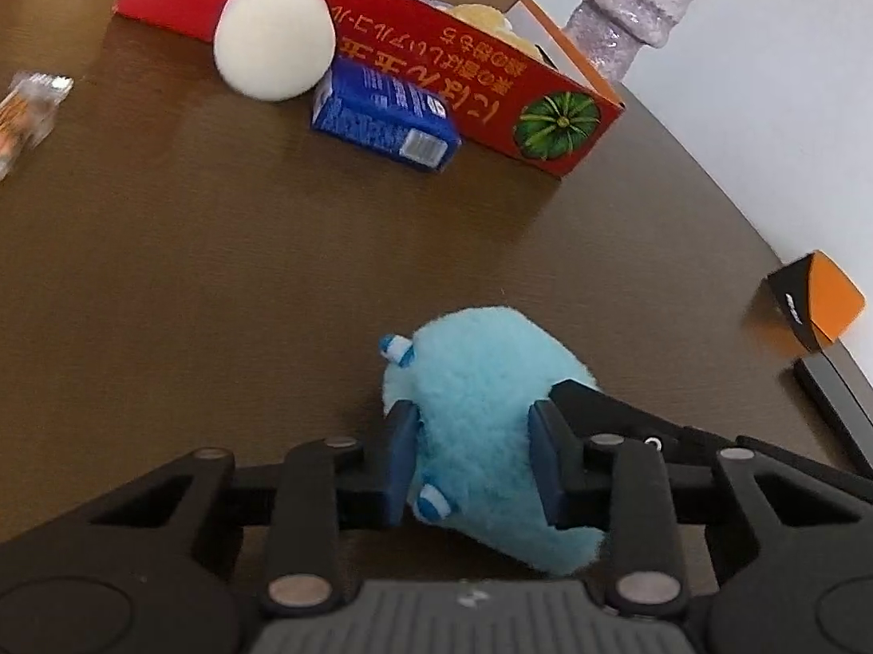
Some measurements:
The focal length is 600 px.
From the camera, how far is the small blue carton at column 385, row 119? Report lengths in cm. The depth is 29.4 cm.
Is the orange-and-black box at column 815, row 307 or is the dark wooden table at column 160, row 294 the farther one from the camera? It's the orange-and-black box.
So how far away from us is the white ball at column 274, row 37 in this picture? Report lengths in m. The white ball at column 274, row 37 sits about 0.257 m away.
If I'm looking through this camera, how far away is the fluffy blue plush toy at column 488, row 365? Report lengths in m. The fluffy blue plush toy at column 488, row 365 sits about 0.150 m away.
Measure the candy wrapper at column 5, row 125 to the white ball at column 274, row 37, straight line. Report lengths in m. That's roughly 0.136 m.
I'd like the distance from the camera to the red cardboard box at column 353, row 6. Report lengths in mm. Approximately 297 mm.
